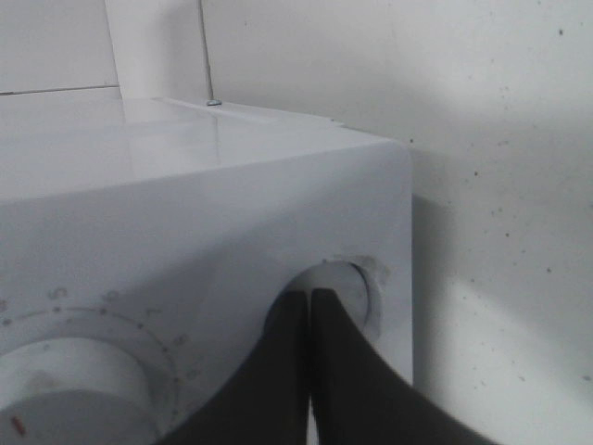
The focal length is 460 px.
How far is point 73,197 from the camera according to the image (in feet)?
0.290

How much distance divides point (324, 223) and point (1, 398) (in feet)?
0.236

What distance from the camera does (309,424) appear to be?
0.063 m

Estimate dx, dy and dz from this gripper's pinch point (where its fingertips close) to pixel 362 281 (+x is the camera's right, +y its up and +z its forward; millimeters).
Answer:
(17, 11, 1)

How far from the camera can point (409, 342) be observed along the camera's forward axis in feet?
0.442

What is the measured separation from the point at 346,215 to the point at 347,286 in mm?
19

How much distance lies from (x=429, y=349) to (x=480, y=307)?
0.030 metres

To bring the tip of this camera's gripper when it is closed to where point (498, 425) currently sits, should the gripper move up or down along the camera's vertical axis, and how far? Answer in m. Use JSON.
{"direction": "down", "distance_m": 0.030}

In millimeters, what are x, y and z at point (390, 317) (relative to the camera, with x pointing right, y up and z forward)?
(26, -31, 128)

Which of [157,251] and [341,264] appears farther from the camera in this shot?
[341,264]

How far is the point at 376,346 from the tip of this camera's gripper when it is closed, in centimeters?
2.5

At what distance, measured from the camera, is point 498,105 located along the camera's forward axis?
116mm

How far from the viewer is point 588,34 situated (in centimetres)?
9.4

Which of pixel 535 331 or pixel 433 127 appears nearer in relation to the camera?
pixel 535 331

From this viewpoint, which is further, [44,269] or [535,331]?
[535,331]

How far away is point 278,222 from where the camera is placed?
0.351ft

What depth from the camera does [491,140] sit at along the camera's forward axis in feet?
0.390

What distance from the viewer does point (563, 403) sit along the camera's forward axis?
0.110 m

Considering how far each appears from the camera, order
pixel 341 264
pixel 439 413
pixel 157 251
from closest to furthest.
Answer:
1. pixel 439 413
2. pixel 157 251
3. pixel 341 264

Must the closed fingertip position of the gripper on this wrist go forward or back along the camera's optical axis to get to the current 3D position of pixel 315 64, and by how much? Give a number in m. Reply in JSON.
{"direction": "forward", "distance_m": 0.076}

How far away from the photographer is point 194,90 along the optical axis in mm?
375

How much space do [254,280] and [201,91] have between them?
0.277 metres

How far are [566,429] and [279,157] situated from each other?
3.66 inches

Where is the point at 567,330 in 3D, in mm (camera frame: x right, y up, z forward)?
(62, -29, 107)

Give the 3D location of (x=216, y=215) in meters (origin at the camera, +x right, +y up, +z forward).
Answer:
(-0.017, -0.002, 0.101)

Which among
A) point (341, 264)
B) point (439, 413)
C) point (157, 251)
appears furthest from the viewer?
point (341, 264)

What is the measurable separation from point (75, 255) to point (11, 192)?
0.017 meters
